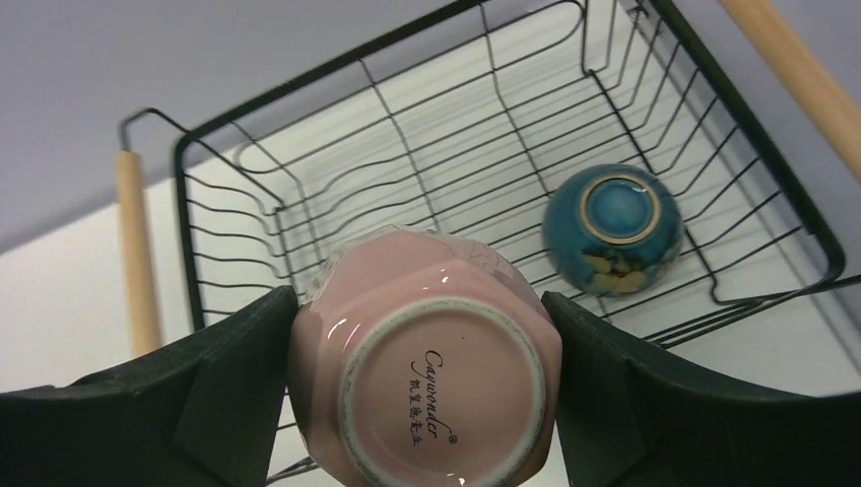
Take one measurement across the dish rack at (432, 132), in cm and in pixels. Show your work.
Real size ≈ 47.0 cm
Opposite edges: (175, 174), (793, 174)
Size in pixels = 793 - 175 = 618 px
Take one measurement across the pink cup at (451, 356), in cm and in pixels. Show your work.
Real size ≈ 6.6 cm
Opposite edges: (289, 356), (560, 356)
Size in pixels = 560 - 289 = 271 px
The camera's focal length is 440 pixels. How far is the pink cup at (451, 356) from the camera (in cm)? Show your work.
Depth = focal length · real size / size in pixels = 440 · 6.6 / 271 = 10.7 cm
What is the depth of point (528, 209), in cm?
45.8
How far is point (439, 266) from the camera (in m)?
0.10
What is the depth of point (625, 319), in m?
0.41
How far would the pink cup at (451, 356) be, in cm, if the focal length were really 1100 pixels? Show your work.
Depth = focal length · real size / size in pixels = 1100 · 6.6 / 271 = 26.8 cm
